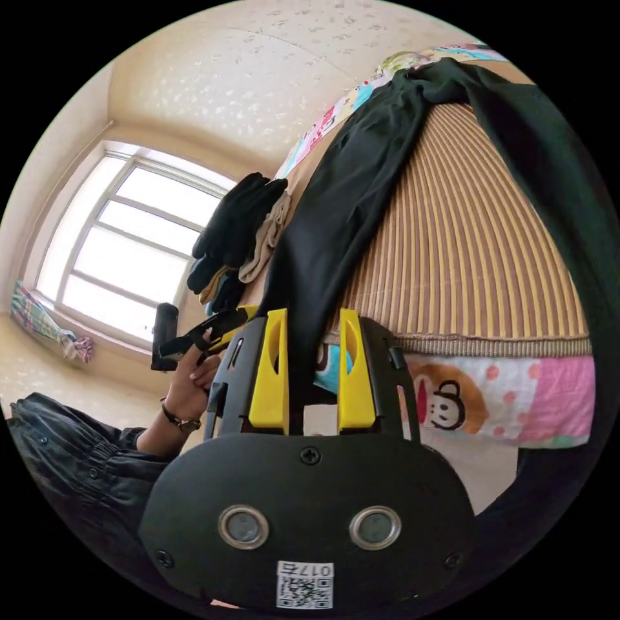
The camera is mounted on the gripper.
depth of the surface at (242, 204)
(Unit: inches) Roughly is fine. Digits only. 19
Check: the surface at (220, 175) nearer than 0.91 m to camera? Nope.
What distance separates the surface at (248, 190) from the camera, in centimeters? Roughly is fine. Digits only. 49
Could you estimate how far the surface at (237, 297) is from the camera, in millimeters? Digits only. 608
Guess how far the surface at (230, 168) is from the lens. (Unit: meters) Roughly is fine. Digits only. 1.42
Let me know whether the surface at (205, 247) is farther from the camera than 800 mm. Nope.
